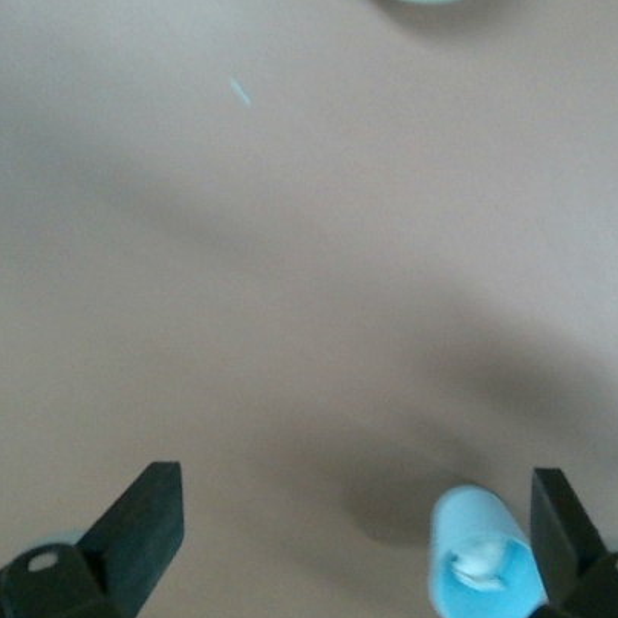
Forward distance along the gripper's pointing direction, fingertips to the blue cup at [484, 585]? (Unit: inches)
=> 9.6 in along the approach axis.
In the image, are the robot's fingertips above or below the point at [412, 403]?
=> The robot's fingertips appear below the point at [412, 403] in the image.
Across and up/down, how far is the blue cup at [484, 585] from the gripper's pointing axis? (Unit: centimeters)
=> Move 7.4 cm right and 18.4 cm down.
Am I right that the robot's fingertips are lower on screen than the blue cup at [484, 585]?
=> No.
